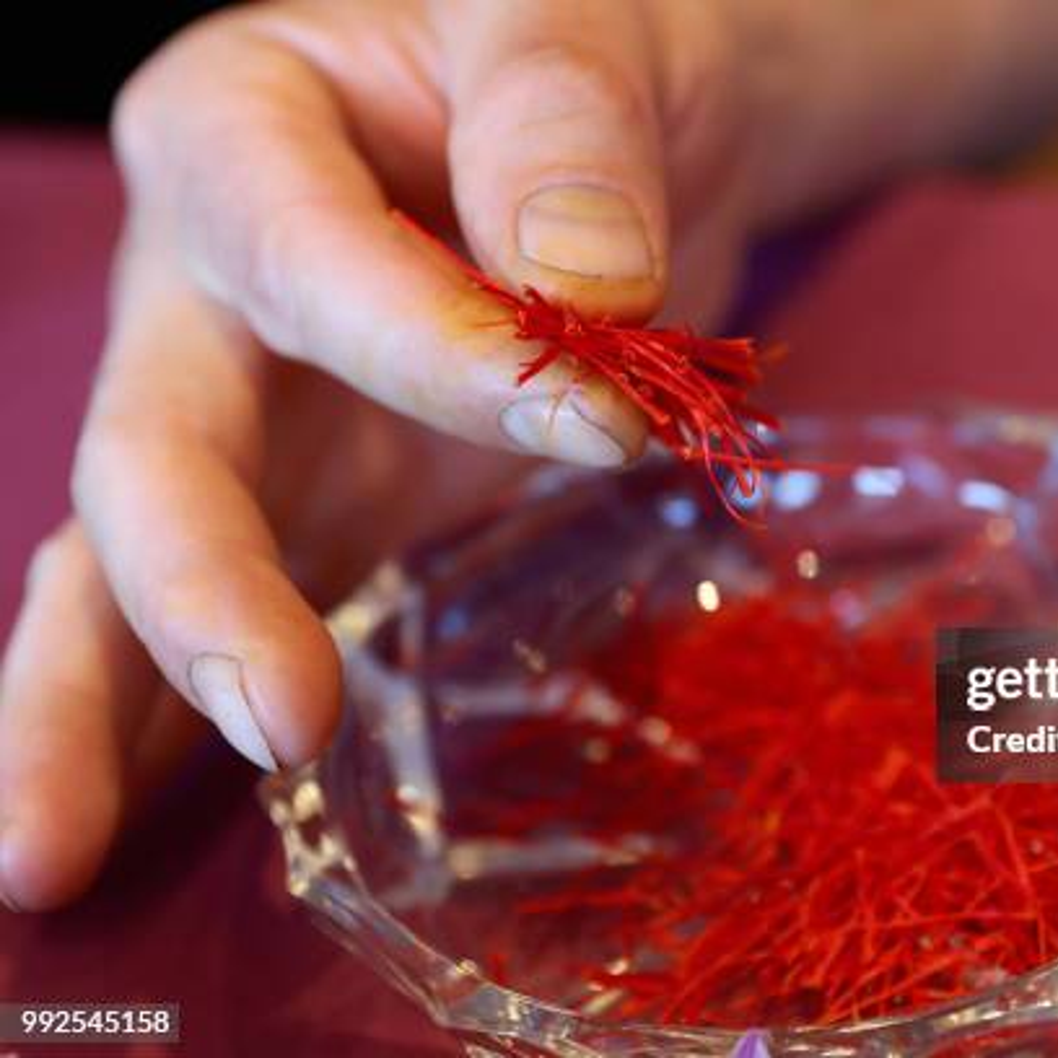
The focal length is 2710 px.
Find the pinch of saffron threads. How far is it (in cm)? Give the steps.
Location: (646, 374)
Edges: (392, 213), (771, 462)
Apparent size = √((771 - 392)² + (462 - 213)²) = 453 px
Physical size ≈ 4.9 cm
Distance from the camera = focal length · physical size / apparent size = 2710 · 4.9 / 453 = 29.3 cm
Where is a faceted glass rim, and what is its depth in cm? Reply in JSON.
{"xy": [898, 1030], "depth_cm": 27.2}
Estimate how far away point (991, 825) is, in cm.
30.7
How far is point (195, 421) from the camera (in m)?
0.328
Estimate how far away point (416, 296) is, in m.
0.296
